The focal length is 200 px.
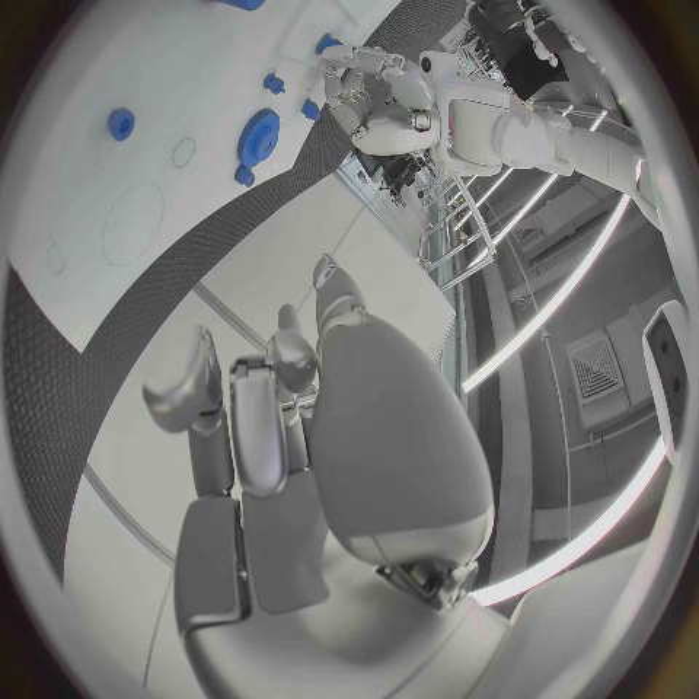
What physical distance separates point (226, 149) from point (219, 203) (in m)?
0.07

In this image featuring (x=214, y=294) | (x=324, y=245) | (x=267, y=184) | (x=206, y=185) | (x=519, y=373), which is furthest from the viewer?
(x=519, y=373)

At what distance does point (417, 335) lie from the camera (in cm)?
133.0

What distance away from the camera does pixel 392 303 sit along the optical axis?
1248 mm

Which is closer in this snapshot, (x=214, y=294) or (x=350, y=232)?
(x=214, y=294)

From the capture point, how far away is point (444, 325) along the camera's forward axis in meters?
1.42

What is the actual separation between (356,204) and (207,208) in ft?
3.65

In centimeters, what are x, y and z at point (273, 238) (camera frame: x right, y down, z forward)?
(-35.8, -45.8, 91.2)

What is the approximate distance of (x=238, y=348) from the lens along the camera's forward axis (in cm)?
81.7

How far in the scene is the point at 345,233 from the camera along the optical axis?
42.66 inches

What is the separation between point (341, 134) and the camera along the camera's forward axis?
373mm

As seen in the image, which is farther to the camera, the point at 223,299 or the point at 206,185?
the point at 223,299

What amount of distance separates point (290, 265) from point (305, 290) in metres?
0.13

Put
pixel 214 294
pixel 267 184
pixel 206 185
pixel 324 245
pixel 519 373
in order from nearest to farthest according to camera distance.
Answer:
1. pixel 206 185
2. pixel 267 184
3. pixel 214 294
4. pixel 324 245
5. pixel 519 373

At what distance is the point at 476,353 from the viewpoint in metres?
2.49

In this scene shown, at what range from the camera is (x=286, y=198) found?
1.336 feet

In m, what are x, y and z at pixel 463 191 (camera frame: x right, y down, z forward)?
(0.855, -0.899, 1.068)

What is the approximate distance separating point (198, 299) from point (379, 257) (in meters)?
1.02

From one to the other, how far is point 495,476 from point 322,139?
8.162 ft

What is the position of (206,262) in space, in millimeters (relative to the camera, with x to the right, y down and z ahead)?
(-223, -113, 264)

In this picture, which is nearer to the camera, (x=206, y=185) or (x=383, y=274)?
(x=206, y=185)

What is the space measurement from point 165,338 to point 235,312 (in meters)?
0.35

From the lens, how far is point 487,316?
2586 mm
